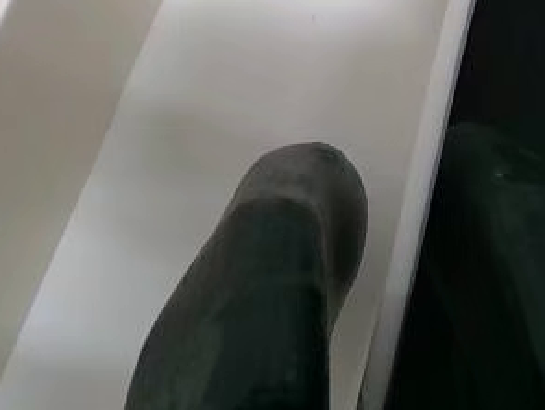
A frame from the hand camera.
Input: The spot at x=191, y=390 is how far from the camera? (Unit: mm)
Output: Depth: 62 mm.
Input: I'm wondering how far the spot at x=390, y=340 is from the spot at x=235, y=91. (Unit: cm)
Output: It's about 8.0 cm.
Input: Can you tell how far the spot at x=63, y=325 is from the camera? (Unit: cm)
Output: Roughly 12.8 cm.
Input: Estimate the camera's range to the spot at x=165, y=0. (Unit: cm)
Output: Close to 15.2 cm.
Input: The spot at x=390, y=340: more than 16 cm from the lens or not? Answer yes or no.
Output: No.
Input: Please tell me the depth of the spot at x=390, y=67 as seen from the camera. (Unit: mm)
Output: About 130 mm.
